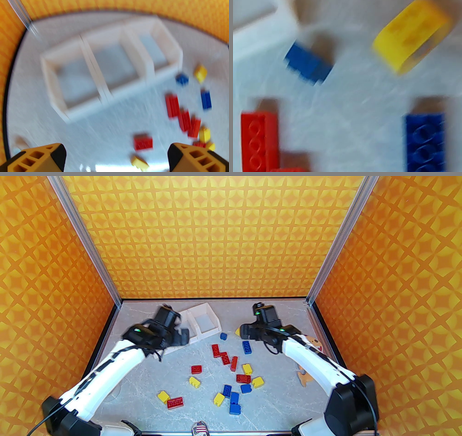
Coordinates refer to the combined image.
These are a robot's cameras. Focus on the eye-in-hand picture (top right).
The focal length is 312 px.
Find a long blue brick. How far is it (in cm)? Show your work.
Location: (424, 154)
Edge pixels: (405, 153), (445, 152)
Size in pixels = √((445 - 405)² + (153 - 152)²) = 40 px
Physical size ≈ 3.2 cm
Distance from the camera = focal length × physical size / size in pixels = 312 × 3.2 / 40 = 25.0 cm
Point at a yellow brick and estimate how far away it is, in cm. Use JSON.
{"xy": [412, 39], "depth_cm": 24.4}
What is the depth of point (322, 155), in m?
0.265
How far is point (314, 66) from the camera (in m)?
0.259
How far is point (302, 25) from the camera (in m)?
0.308
